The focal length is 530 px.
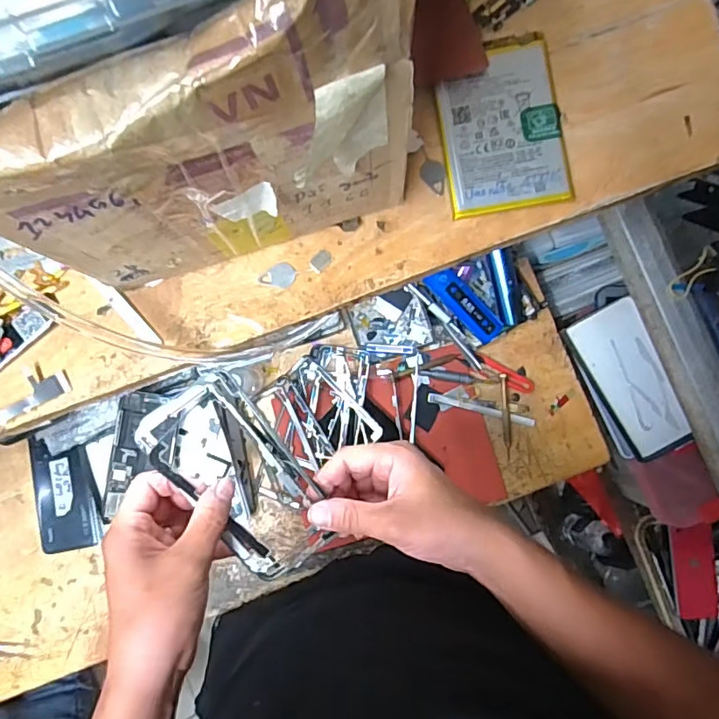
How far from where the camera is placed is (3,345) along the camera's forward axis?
297 mm

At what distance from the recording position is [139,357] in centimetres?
29.9

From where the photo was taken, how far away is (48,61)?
0.138m

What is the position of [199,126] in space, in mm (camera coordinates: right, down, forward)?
(-46, -67, 152)

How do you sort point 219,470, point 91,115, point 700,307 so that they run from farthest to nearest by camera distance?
point 219,470, point 700,307, point 91,115

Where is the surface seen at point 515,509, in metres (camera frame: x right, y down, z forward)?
(0.387, 0.372, 1.318)

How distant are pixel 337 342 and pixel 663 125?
45.4cm

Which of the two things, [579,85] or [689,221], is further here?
[689,221]

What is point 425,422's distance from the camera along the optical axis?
26.55 inches

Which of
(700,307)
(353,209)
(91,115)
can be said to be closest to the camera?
(91,115)

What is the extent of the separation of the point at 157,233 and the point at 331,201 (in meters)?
0.083

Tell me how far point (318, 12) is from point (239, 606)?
683 mm

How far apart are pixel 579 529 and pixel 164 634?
1064 millimetres

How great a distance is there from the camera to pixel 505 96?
0.296m

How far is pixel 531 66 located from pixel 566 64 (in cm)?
2.3

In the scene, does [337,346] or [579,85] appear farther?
[337,346]

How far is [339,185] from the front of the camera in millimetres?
245

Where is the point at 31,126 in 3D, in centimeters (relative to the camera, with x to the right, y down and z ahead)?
(-8.8, -6.3, 14.3)

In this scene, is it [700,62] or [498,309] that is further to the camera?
[498,309]

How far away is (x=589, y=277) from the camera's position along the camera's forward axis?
0.774 metres

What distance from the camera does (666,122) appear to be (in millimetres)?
300

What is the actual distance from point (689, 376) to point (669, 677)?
0.803ft

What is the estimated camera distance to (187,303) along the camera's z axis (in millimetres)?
301
